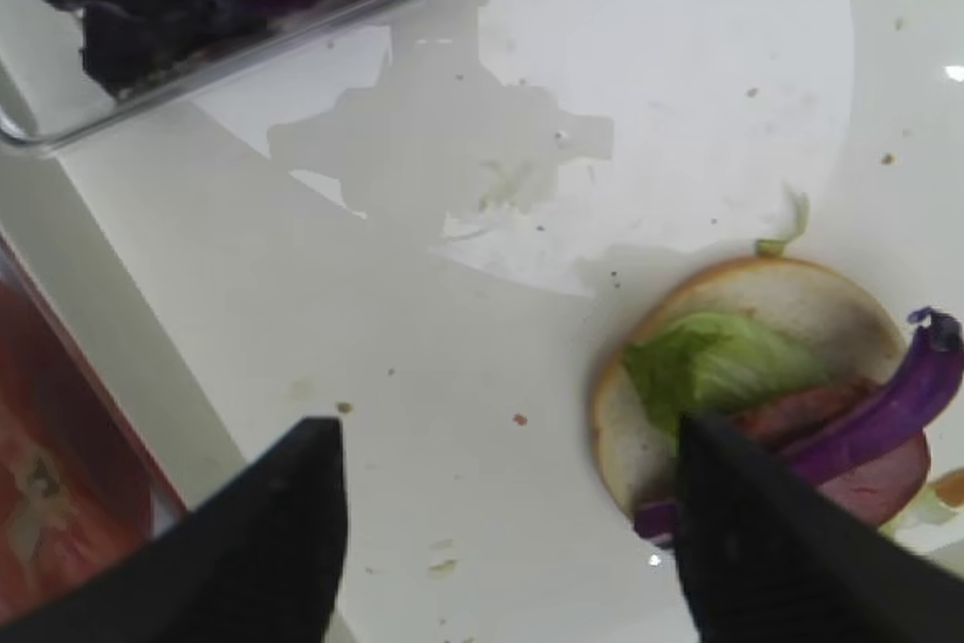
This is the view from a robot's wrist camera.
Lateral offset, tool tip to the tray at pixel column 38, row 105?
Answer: About 4.3 inches left, I think.
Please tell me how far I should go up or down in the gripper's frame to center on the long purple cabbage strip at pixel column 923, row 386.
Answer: The gripper should go 0.8 inches down.
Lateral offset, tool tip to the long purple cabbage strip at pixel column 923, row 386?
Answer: About 3.8 inches right, I think.
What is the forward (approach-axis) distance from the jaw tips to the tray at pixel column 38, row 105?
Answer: Looks like 3.7 inches.
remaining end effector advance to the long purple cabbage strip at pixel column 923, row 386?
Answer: Around 2.5 inches forward.
